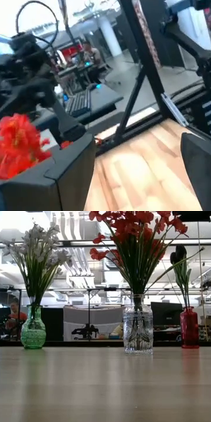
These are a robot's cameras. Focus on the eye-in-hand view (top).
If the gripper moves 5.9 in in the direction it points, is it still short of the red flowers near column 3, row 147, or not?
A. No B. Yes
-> A.
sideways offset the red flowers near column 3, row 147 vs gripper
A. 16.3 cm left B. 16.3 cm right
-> A.
